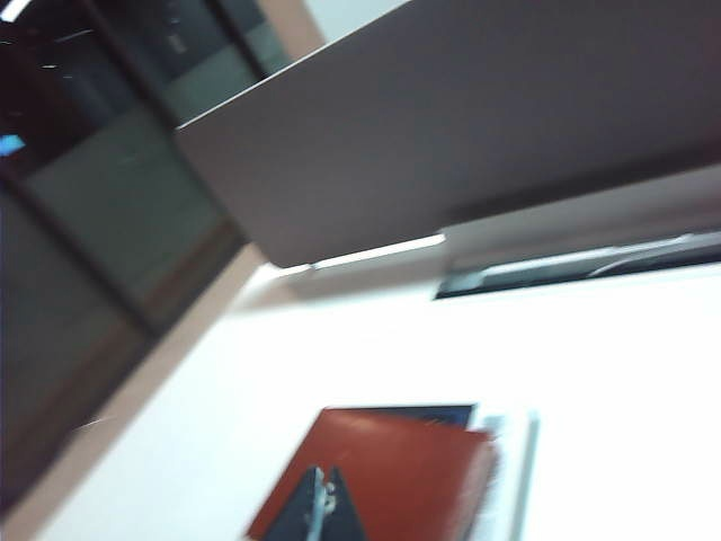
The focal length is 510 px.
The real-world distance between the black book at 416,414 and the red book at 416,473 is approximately 0.1 m.
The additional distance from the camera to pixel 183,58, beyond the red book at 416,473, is 3.0 m.
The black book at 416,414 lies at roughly 0.5 m from the camera.
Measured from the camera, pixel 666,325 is 0.5 m away.
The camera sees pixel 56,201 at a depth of 2.7 m.
